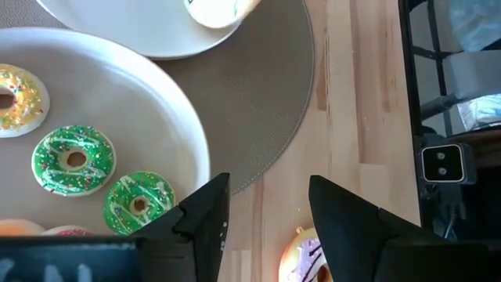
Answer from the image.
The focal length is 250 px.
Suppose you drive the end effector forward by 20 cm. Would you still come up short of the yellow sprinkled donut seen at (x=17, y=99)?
Nope.
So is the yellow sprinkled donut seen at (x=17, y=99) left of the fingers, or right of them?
left
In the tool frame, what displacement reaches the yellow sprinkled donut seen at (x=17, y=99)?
Left 16.4 cm / up 2.6 cm / forward 6.7 cm.
